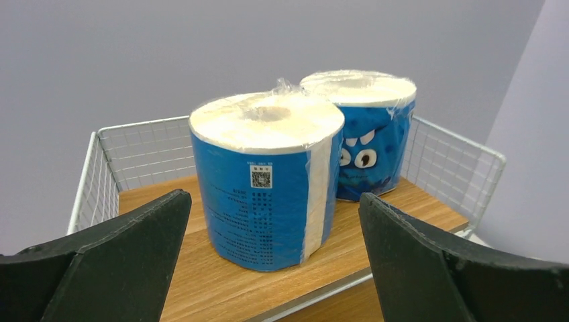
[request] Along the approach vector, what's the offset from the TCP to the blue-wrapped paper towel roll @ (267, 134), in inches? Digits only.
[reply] 1.8
